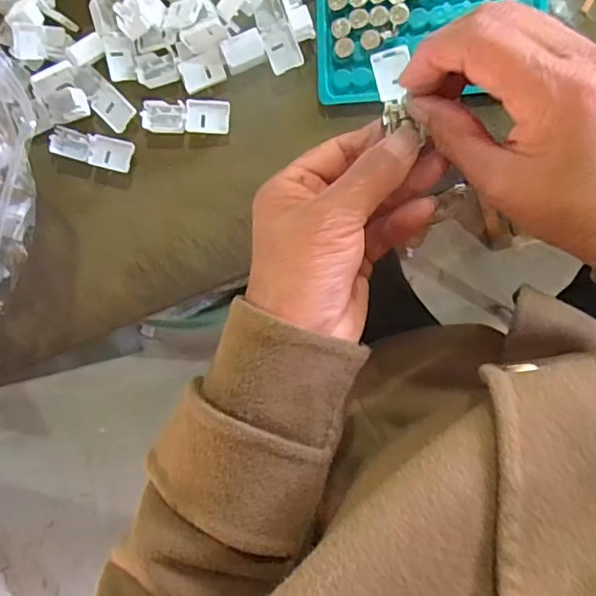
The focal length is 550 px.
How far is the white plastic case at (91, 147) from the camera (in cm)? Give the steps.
Edges: (48, 138), (132, 158)
Real size ≈ 5.5 cm
Apparent size = sqrt((132 - 48)^2 + (158 - 138)^2) = 86 px
Distance = focal length * real size / apparent size = 550 * 5.5 / 86 = 35.2 cm
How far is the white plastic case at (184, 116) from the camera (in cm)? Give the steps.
Edges: (139, 115), (229, 116)
Real size ≈ 5.6 cm
Apparent size = sqrt((229 - 139)^2 + (116 - 115)^2) = 90 px
Distance = focal length * real size / apparent size = 550 * 5.6 / 90 = 34.2 cm
